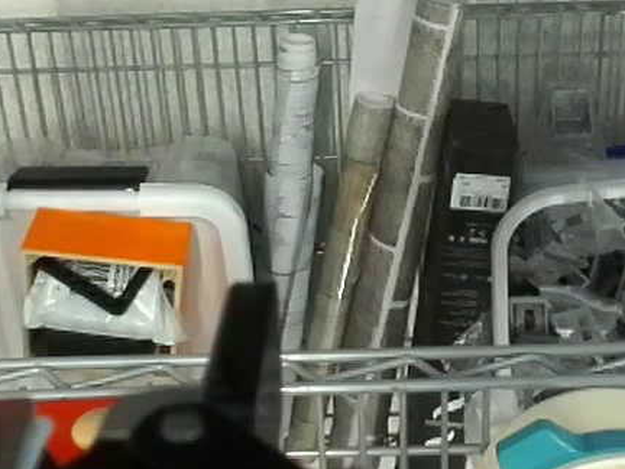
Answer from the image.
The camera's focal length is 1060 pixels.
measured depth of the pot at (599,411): 471 mm
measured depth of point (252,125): 1099 mm
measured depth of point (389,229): 1032 mm
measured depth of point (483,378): 494 mm
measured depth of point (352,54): 1014 mm
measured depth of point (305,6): 1139 mm
